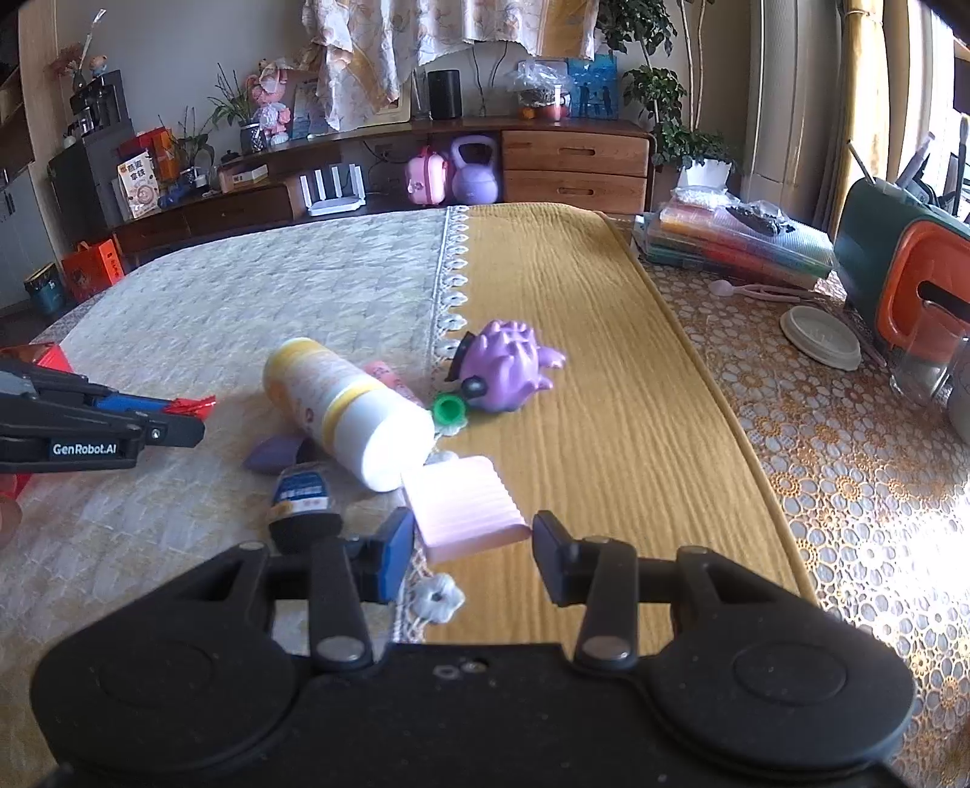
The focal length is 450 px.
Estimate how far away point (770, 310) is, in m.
0.343
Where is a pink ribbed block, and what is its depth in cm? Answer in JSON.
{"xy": [464, 507], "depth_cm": 14.4}
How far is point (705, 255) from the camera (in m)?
0.386
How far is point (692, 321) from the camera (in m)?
0.328
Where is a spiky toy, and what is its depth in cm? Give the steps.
Position in the image: (510, 367)
Edges: (470, 407), (534, 331)
Apparent size = sqrt((534 - 470)^2 + (407 - 331)^2) = 99 px
True size ≈ 5.3 cm
Depth = focal length * true size / apparent size = 450 * 5.3 / 99 = 24.1 cm
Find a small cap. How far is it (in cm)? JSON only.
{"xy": [450, 411], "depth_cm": 24.9}
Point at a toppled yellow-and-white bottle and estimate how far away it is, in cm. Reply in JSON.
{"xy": [346, 413], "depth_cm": 20.0}
